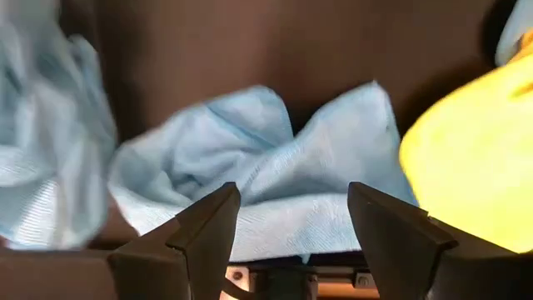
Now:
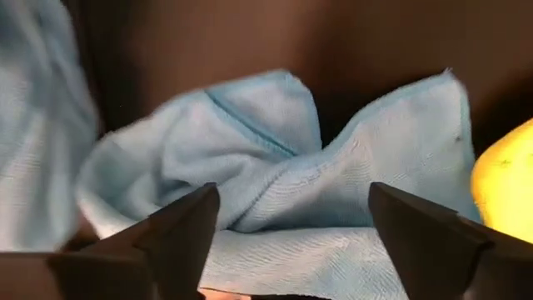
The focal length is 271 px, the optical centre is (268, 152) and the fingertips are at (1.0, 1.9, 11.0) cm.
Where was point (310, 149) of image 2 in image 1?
[285, 142]
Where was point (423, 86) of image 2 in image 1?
[359, 92]
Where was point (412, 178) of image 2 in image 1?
[360, 158]
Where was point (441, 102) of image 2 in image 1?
[372, 103]
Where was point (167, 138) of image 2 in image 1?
[176, 143]
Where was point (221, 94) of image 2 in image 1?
[217, 106]
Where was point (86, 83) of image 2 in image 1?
[108, 104]
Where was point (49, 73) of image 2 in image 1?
[87, 100]
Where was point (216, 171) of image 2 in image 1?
[217, 164]
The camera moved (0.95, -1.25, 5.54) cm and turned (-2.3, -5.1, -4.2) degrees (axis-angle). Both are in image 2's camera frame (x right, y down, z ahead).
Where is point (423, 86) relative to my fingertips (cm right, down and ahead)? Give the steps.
Same point in image 1: (359, 92)
Lens distortion: small
With the camera's turn undone = (359, 92) rotated by (2.3, 5.1, 4.2) degrees = (393, 86)
Disparity in x = 393 − 423 = -30 px
Pixels from centre = 393 − 268 = 125 px
Depth = (focal length × move right − pixels from centre × move ahead) ÷ disparity = (271 × 0.95 − 125 × 5.54) ÷ (-30) = (257.45 − 692.5) ÷ (-30) = -435.05 ÷ (-30) = 14.5 cm
Right of the camera = (x − centre x) × depth ÷ focal length = (423 − 268) × 14.5 ÷ 271 = 8.3 cm
Down from the camera = (y − centre y) × depth ÷ focal length = (86 − 152) × 14.5 ÷ 271 = -3.5 cm
Offset = (right, down, depth) − fingertips = (8.3, -3.5, 14.5) − (1.0, 1.9, 11.0) = (7.3, -5.4, 3.5) cm
Would closing now pinch that exact spot? no
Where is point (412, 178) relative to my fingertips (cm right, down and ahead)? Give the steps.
Same point in image 1: (360, 158)
Lens distortion: small
With the camera's turn undone = (360, 158) rotated by (2.3, 5.1, 4.2) degrees = (387, 155)
Disparity in x = 387 − 412 = -25 px
Pixels from centre = 387 − 268 = 119 px
Depth = (focal length × move right − pixels from centre × move ahead) ÷ disparity = (271 × 0.95 − 119 × 5.54) ÷ (-25) = (257.45 − 659.26) ÷ (-25) = -401.81 ÷ (-25) = 16.1 cm
Right of the camera = (x − centre x) × depth ÷ focal length = (412 − 268) × 16.1 ÷ 271 = 8.6 cm
Down from the camera = (y − centre y) × depth ÷ focal length = (178 − 152) × 16.1 ÷ 271 = 1.5 cm
Offset = (right, down, depth) − fingertips = (8.6, 1.5, 16.1) − (1.0, 1.9, 11.0) = (7.6, -0.4, 5.1) cm
Would closing now pinch that exact spot? no
